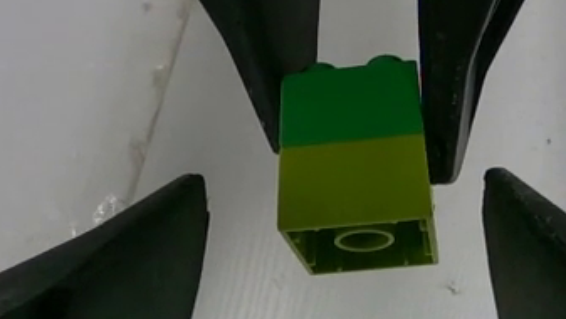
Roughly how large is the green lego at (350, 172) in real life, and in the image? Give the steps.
Physical size ≈ 4.7 cm
Edge pixels: (341, 70), (360, 269)
Size in pixels = √((360 - 341)² + (269 - 70)²) = 200 px
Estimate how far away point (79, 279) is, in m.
0.088
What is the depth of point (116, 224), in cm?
11.3
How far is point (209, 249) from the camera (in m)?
0.350
